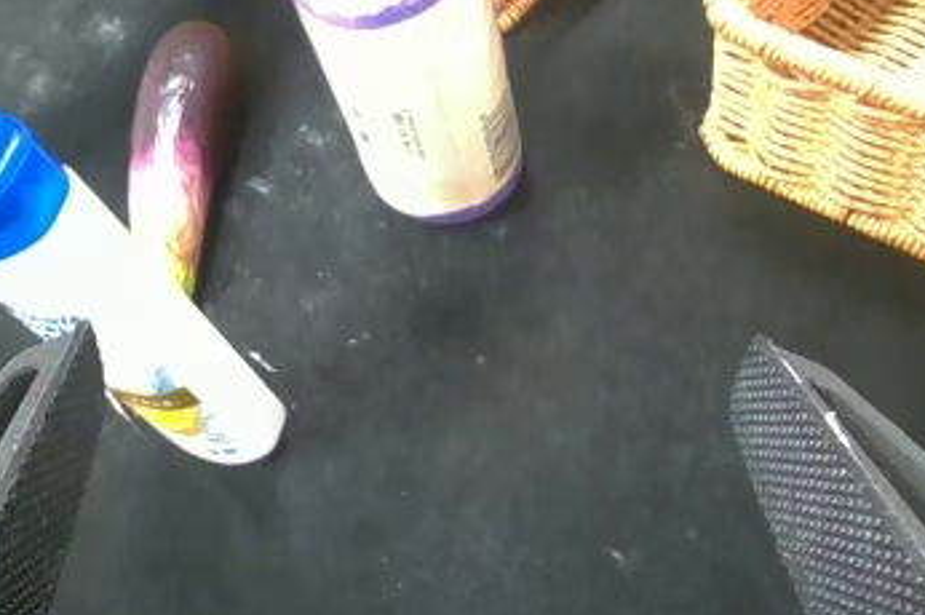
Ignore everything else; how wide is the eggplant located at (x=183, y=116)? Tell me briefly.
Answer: Best guess: 41 millimeters.
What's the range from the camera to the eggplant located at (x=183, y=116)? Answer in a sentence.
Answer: Its depth is about 394 millimeters.
